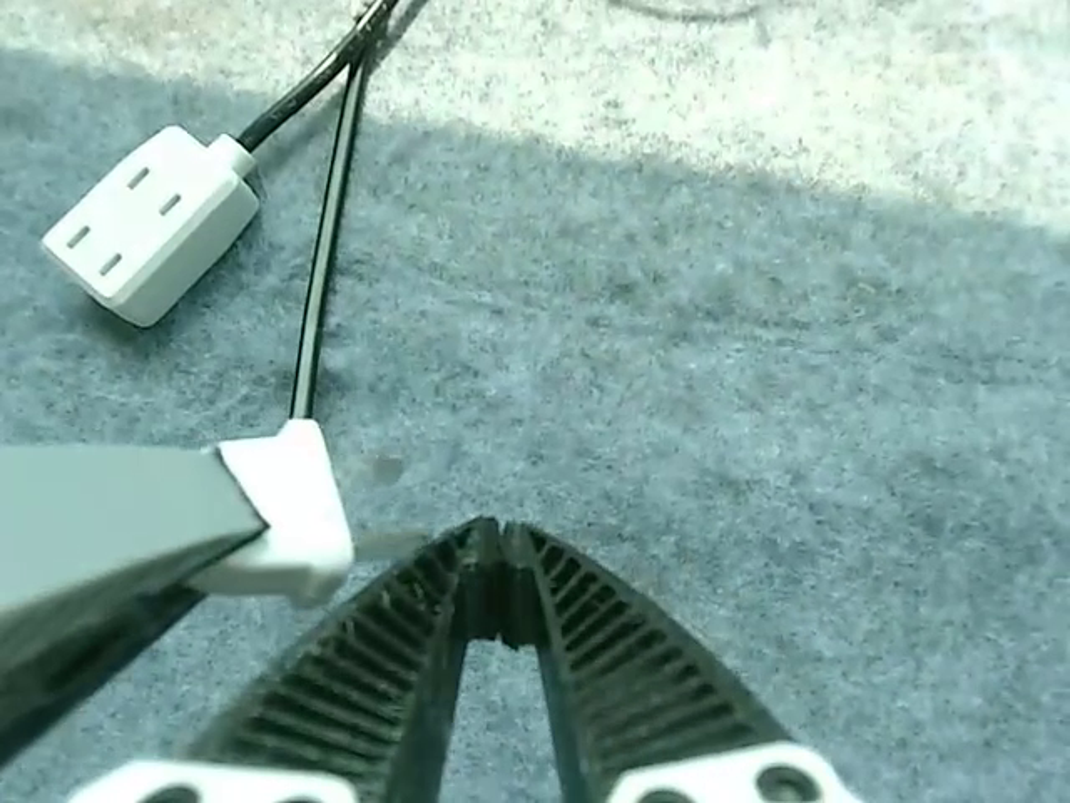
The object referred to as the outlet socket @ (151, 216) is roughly 2.2 inches long.
